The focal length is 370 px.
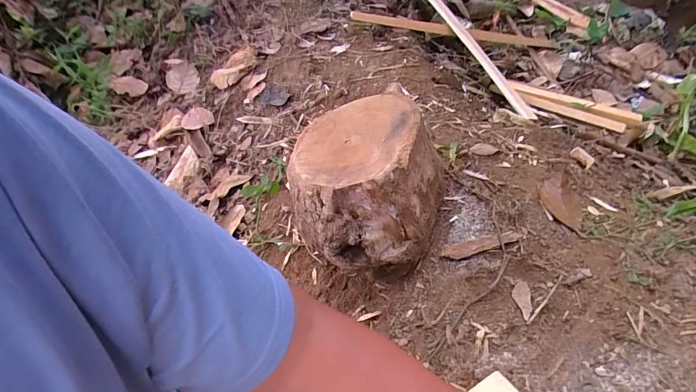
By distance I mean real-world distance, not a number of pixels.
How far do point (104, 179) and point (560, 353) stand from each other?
1.480ft

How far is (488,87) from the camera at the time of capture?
993mm

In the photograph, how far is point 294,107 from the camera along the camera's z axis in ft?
2.916

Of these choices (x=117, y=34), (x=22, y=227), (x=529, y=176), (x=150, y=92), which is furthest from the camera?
(x=117, y=34)

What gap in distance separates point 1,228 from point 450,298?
0.422 meters

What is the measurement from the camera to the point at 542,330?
42.1cm

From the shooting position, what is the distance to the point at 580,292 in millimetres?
445

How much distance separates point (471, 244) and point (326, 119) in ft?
0.886

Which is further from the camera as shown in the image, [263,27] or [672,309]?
[263,27]

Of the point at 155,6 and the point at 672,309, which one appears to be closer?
the point at 672,309

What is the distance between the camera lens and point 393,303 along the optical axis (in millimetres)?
494

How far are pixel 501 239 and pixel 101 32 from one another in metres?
1.442

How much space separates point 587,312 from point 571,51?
3.241 feet

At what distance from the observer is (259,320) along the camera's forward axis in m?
0.280

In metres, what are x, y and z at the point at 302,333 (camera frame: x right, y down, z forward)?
(-0.037, 0.114, 0.317)

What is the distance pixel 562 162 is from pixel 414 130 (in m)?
0.345

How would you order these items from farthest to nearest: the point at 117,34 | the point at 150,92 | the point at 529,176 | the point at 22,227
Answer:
the point at 117,34 > the point at 150,92 > the point at 529,176 > the point at 22,227

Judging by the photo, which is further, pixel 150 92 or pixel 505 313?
pixel 150 92

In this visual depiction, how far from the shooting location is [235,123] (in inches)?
38.03

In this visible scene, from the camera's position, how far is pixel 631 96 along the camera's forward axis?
0.985 m

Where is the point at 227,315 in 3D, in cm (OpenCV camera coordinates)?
(-8.2, 8.2, 26.4)

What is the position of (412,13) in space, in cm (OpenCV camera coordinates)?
(22.0, -61.6, 123.3)

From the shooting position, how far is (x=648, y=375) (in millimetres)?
375
